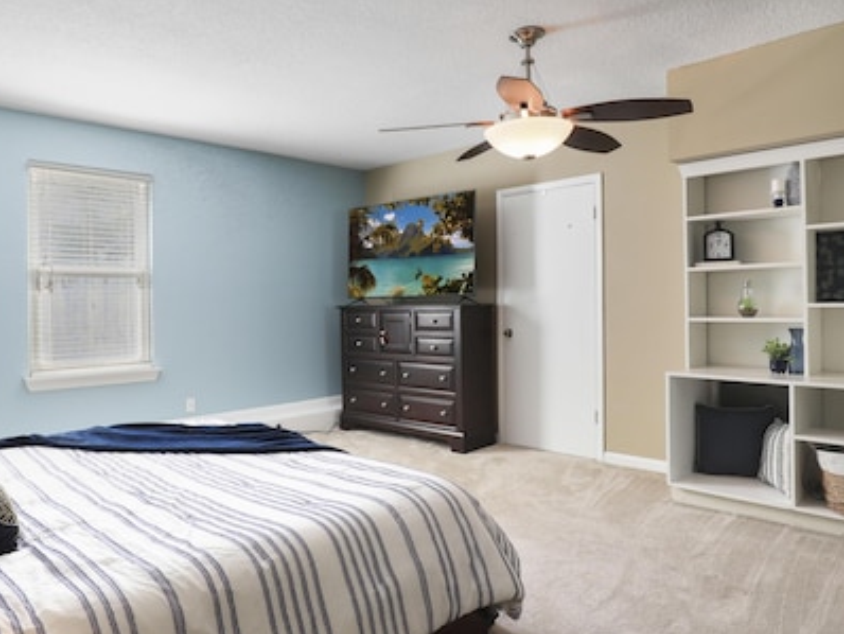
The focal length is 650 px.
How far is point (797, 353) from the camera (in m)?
3.48
